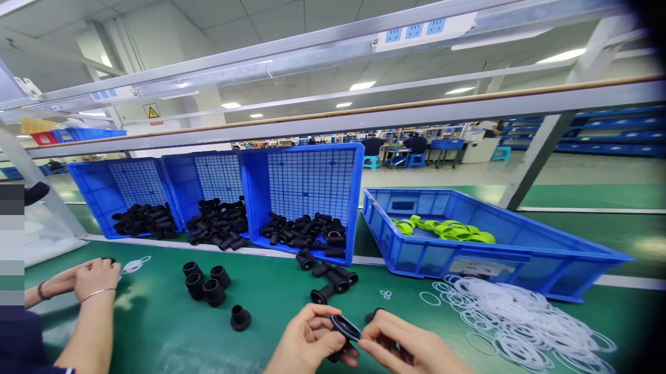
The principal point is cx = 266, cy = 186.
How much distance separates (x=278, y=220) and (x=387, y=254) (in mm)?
388

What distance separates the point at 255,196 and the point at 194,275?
1.156 ft

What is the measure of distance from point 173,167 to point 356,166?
68.2cm

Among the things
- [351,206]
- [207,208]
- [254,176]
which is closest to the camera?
[351,206]

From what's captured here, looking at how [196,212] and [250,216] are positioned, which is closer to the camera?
[250,216]

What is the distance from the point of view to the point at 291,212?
0.706m

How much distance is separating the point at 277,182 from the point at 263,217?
20.1 centimetres

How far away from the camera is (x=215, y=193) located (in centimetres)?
85.1

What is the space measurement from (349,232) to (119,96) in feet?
3.305

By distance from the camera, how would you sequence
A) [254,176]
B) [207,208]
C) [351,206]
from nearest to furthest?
[351,206] < [254,176] < [207,208]

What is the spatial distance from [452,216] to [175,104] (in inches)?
100.99

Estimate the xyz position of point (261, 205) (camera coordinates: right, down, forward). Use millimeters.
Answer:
(-19, 103, 660)

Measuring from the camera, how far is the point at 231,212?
2.572 ft

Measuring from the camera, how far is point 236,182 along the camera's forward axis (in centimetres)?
78.5

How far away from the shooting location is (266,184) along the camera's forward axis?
674 millimetres

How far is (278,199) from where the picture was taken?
711 mm

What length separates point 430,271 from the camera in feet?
1.469

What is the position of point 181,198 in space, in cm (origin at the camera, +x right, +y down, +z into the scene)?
(-39.4, 7.5, 76.3)

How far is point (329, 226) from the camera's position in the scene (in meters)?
0.612

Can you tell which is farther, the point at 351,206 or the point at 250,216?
the point at 250,216

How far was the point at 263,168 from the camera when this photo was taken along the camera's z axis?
0.618m

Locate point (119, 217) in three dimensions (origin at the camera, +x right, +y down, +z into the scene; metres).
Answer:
(-0.719, 0.201, 0.801)

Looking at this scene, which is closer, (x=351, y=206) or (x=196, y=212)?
(x=351, y=206)
